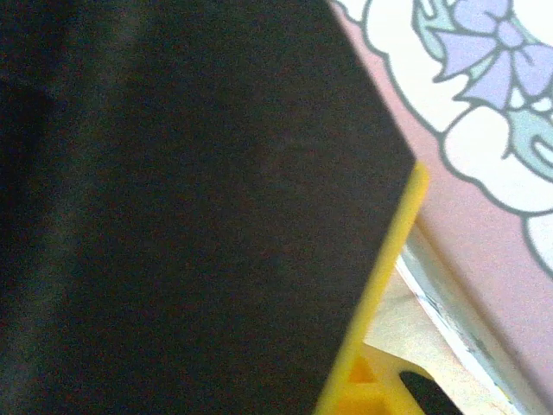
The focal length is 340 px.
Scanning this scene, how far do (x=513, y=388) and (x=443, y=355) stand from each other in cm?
2.3

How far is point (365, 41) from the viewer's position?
0.421ft

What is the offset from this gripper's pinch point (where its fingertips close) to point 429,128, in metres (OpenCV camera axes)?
(0.055, -0.064, 0.028)

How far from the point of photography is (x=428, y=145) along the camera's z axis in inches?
4.76

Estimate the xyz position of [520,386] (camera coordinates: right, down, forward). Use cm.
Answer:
(8.1, 5.8, 11.0)

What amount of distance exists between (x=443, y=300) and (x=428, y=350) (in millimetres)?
18

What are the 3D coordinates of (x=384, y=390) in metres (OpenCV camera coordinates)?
(0.019, 0.032, 0.059)

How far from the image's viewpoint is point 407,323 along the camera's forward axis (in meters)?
0.118

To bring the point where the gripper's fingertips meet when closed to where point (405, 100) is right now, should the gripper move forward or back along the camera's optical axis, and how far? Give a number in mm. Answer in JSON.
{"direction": "forward", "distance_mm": 31}

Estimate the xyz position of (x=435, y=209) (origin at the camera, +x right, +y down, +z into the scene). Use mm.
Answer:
(57, 0, 118)

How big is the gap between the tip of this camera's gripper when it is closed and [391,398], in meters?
0.040

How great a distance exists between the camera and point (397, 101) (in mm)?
124

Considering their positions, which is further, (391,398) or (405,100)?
(405,100)

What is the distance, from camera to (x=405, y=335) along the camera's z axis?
118mm

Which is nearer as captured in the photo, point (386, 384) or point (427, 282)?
point (386, 384)

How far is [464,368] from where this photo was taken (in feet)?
0.374

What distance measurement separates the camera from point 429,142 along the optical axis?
121 mm

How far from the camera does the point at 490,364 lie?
0.112 meters

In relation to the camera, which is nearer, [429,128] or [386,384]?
[386,384]

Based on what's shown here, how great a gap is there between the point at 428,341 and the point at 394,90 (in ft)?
0.296

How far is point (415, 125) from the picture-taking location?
12.2 cm

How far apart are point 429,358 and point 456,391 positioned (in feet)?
0.044

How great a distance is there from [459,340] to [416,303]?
0.69 inches
